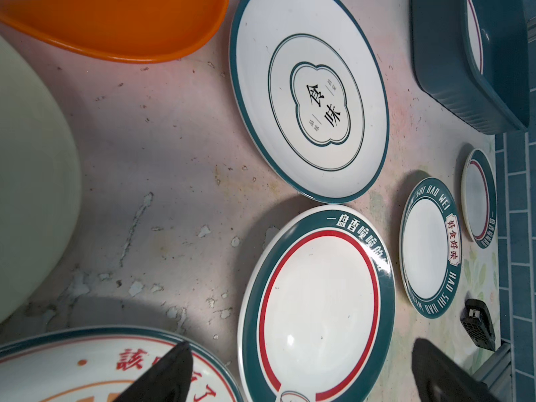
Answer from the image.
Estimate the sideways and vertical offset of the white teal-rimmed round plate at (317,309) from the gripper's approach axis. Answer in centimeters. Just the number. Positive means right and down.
[1.7, 7.7]
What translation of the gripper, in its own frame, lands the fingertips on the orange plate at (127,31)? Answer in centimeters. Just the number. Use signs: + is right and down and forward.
[-9.5, -11.9, 9.7]
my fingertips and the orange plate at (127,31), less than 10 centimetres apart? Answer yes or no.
no
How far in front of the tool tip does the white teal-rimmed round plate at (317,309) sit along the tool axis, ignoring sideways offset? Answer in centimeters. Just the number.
9.2
